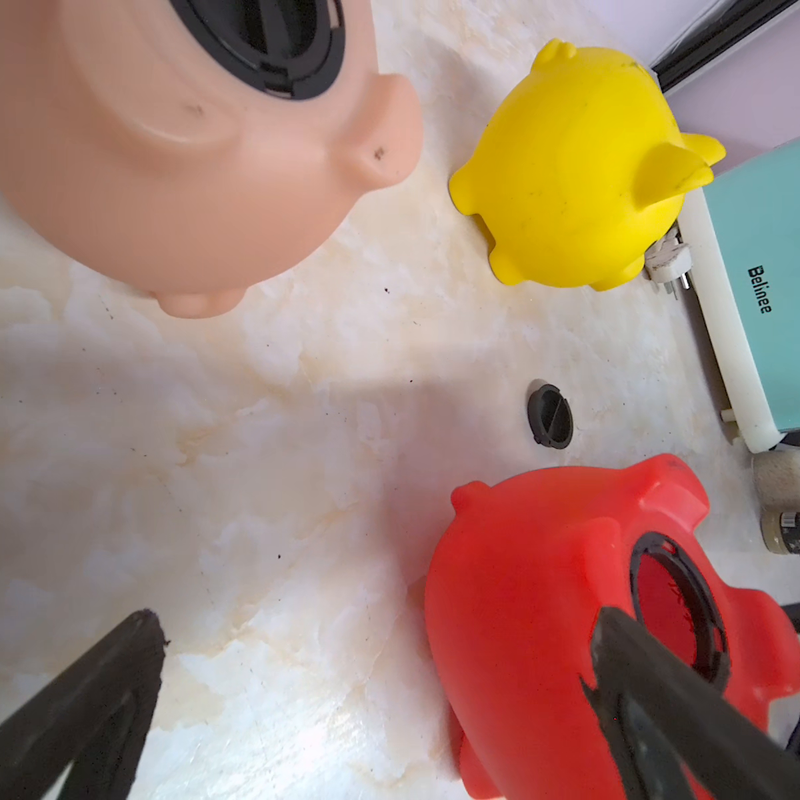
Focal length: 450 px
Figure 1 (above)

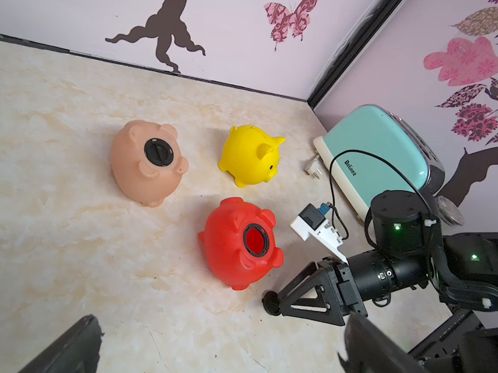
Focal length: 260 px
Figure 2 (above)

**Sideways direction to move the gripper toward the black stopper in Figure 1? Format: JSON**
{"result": "right"}

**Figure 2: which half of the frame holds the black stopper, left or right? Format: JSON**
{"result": "left"}

